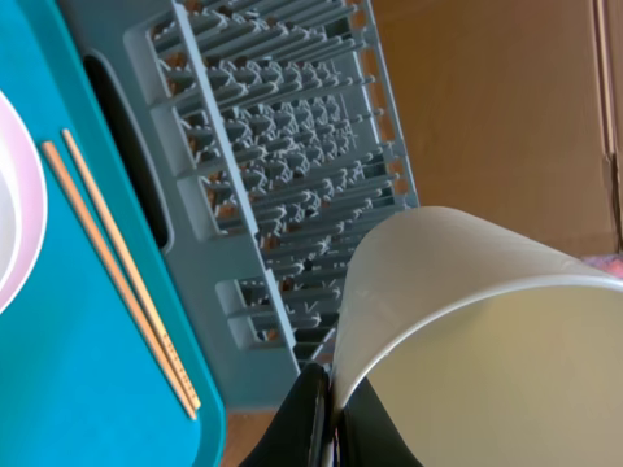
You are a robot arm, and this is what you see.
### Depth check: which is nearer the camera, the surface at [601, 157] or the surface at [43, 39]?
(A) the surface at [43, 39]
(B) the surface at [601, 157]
(A)

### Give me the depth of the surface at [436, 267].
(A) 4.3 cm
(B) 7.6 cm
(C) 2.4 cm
(B)

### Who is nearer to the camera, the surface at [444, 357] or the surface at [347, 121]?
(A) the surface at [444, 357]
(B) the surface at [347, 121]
(A)

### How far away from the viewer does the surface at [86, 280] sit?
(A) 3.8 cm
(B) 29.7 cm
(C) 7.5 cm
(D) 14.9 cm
(B)

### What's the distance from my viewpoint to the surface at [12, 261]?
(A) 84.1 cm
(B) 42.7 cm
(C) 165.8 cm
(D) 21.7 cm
(D)

